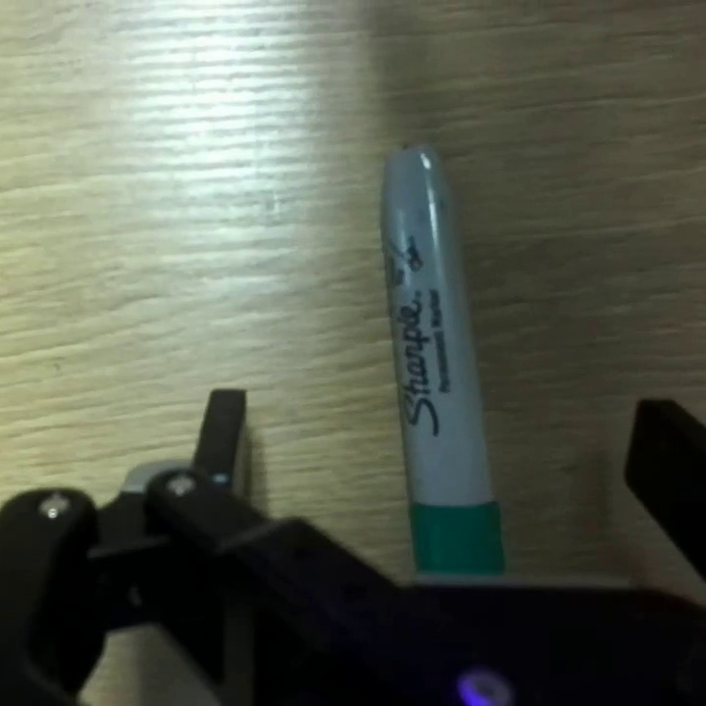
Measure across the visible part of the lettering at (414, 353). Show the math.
Physical span ≈ 3.0 cm
Opposite edges: (410, 302), (421, 421)
Apparent span = √((421 − 410)² + (421 − 302)²) = 120 px
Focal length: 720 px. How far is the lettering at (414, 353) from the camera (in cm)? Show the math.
Depth = focal length × physical span / apparent span = 720 × 3.0 / 120 = 18.0 cm
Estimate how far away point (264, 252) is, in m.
0.19
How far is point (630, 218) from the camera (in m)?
0.19
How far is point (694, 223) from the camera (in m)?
0.19
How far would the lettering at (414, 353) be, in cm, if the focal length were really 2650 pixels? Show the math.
Depth = focal length × physical span / apparent span = 2650 × 3.0 / 120 = 66.2 cm
